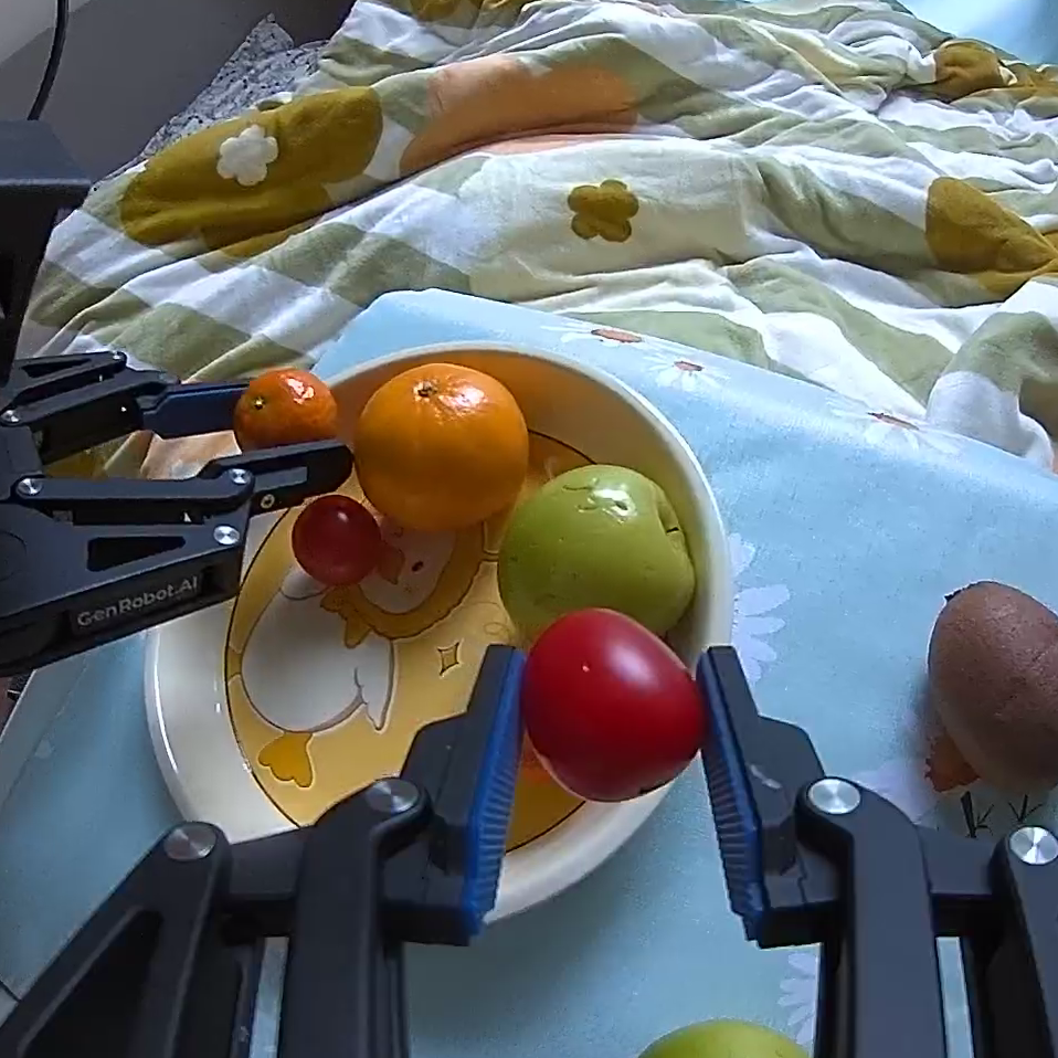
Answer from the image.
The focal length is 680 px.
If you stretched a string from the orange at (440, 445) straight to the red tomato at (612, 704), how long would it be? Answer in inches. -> 4.7
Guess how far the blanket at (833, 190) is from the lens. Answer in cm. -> 54.8
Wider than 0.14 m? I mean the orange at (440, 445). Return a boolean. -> False
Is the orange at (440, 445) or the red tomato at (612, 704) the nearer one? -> red tomato
